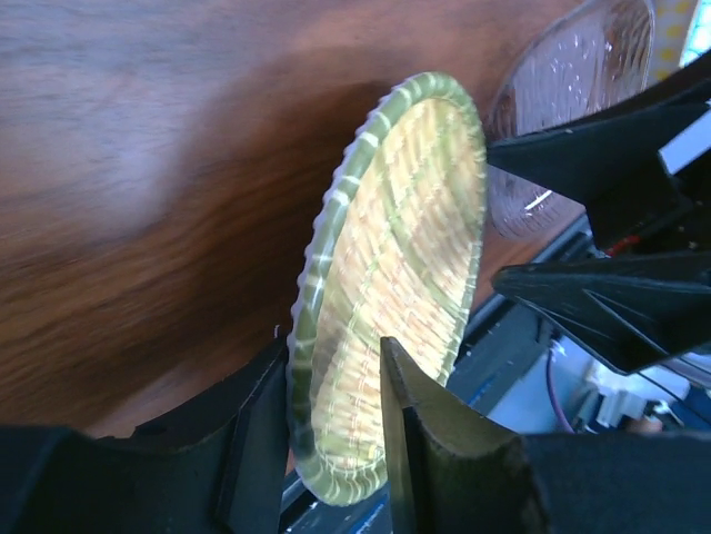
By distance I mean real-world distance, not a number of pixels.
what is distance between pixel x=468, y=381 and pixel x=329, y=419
22.3 cm
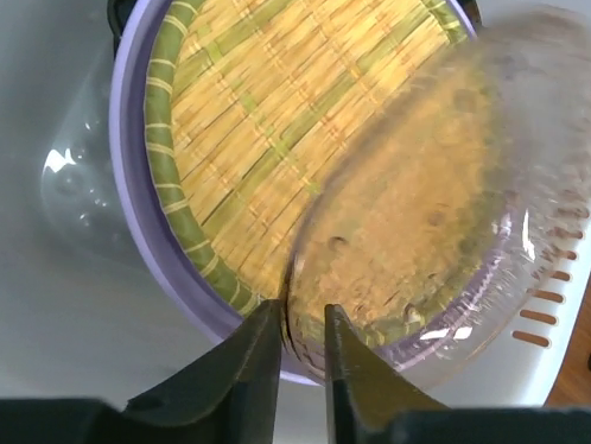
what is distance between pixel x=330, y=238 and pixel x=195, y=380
11.0 cm
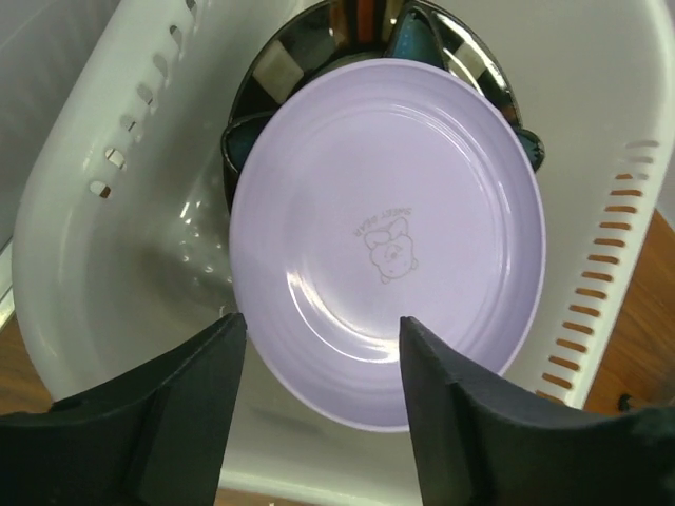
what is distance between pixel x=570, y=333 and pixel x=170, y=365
23.9 cm
